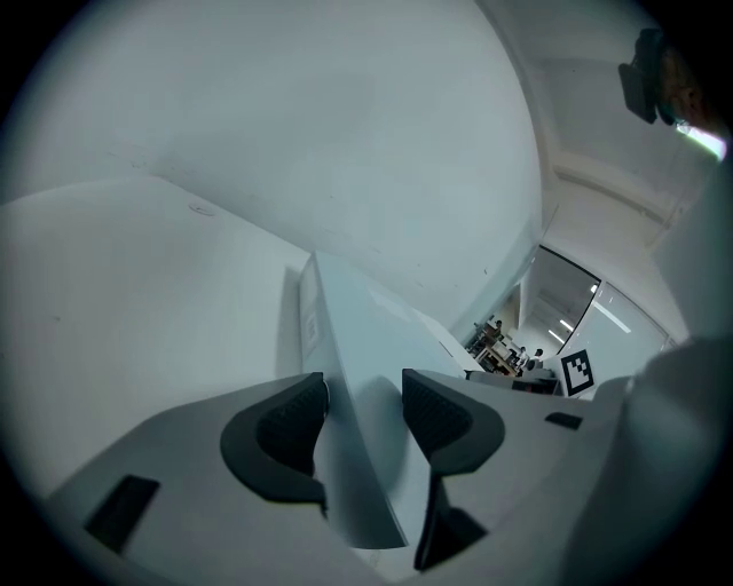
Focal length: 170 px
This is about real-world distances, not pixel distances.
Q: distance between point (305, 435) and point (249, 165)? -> Around 596 millimeters.
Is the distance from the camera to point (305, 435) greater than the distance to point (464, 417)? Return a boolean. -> true
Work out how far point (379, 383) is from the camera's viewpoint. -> 109 millimeters, roughly.
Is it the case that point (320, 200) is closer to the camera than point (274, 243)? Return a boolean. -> false
